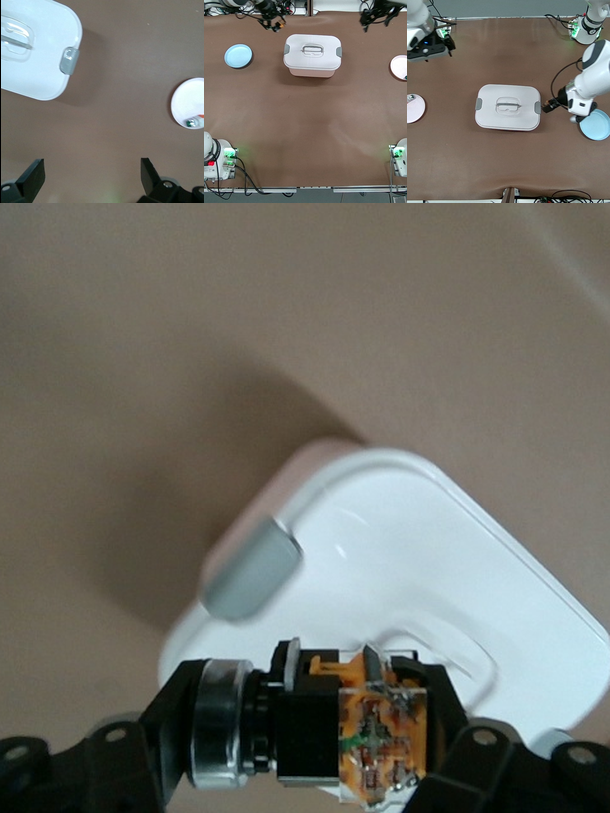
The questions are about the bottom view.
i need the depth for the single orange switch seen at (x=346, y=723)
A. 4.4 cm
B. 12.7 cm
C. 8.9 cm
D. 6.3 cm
B
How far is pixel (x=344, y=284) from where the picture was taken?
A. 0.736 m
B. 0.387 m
B
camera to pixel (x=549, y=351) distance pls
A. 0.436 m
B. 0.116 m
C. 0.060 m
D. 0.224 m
A
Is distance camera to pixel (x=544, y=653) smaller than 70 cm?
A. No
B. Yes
B
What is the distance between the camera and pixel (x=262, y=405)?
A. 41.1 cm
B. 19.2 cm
A
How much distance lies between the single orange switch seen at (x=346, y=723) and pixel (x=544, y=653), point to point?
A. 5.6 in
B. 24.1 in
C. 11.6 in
C
